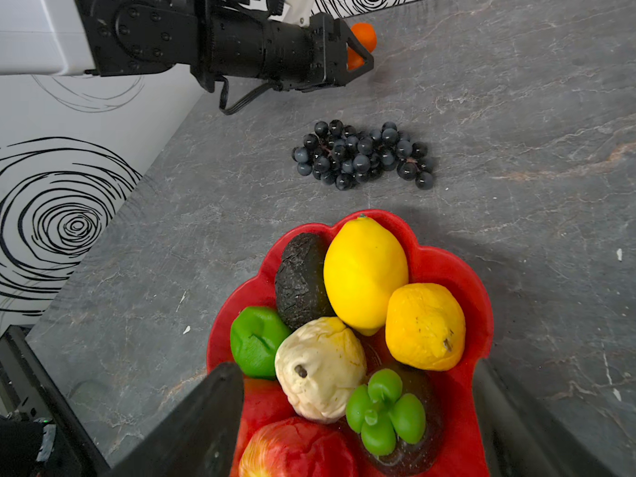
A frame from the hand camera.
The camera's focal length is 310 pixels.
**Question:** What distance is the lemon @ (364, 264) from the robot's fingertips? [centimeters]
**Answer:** 14cm from the fingertips.

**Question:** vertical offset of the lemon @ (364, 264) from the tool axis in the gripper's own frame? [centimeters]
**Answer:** Shift 6cm down.

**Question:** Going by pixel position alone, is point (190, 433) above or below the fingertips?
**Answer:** Point (190, 433) appears below the fingertips in the shot.

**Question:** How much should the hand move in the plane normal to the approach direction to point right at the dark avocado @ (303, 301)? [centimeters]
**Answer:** Go 5cm to the left and 10cm down.

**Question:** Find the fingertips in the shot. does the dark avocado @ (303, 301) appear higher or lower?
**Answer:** The dark avocado @ (303, 301) is higher in the shot.

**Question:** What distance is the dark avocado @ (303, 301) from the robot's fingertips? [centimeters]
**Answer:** 17cm from the fingertips.

